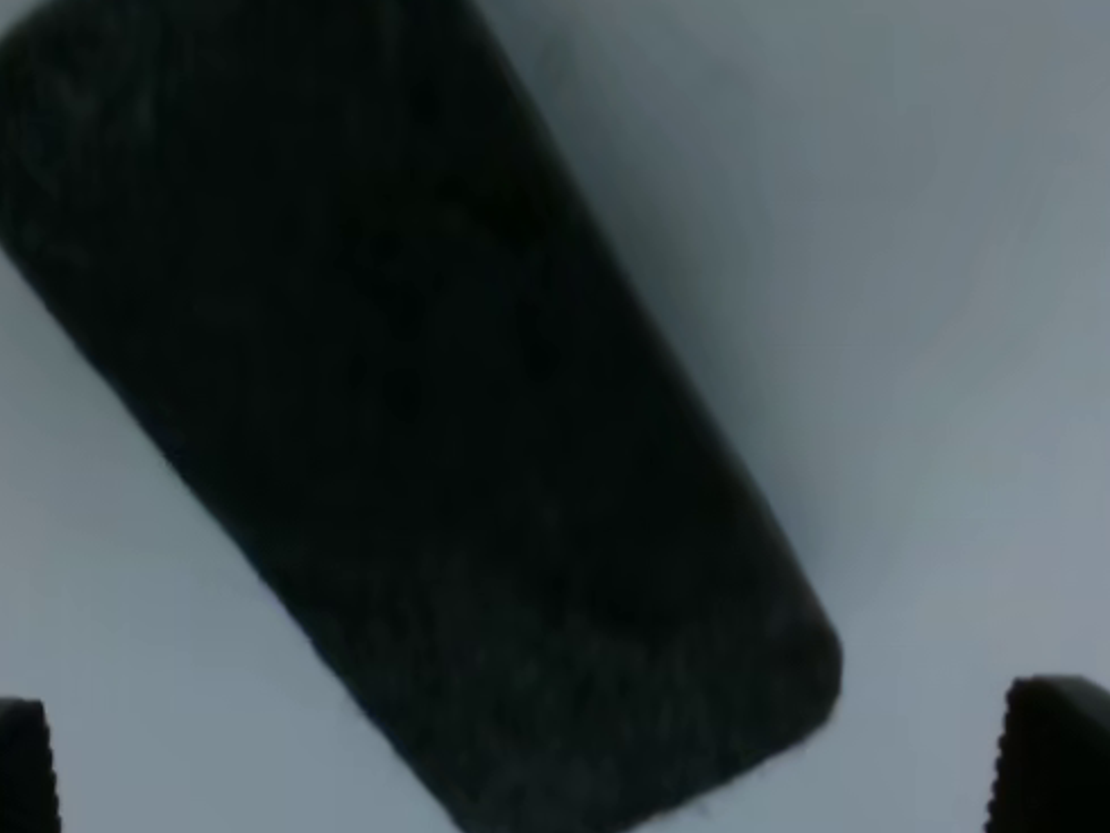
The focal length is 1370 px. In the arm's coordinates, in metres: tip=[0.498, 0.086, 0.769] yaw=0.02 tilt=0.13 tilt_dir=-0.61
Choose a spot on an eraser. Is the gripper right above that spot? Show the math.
Eraser: pixel (393, 345)
Spot straight below the gripper: (496, 558)
Error right in the image: about -0.010 m
Error up in the image: about 0.025 m
Image right, in the arm's axes = (cos(yaw), sin(yaw)) = (cos(0.02), sin(0.02)) = (1.000, 0.020)
Image up, in the arm's axes = (-sin(yaw), cos(yaw)) = (-0.020, 1.000)
Move = error right * image right + error up * image up = -0.010 * (1.000, 0.020) + 0.025 * (-0.020, 1.000) = (-0.011, 0.025) m
Goal = tip + move = (0.498, 0.086) + (-0.011, 0.025) = (0.487, 0.111) m
Length of the move = sqrt((-0.011)^2 + 0.025^2) = 0.027 m
Lined up (within 0.02 m)? 0.027 >= 0.02, so no
